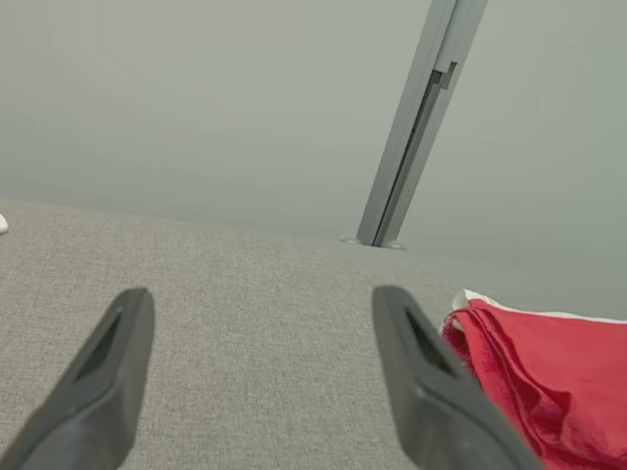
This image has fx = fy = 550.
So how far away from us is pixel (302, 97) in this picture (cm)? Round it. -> The camera is 69 centimetres from pixel (302, 97).
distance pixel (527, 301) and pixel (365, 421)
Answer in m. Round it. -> Straight line: 0.24 metres.
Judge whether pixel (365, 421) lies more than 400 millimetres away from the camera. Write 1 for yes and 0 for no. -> 0
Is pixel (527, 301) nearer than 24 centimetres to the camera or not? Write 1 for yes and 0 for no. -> 0
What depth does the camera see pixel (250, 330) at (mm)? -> Roughly 321 millimetres.
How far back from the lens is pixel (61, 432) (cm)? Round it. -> Somewhere near 7 centimetres.
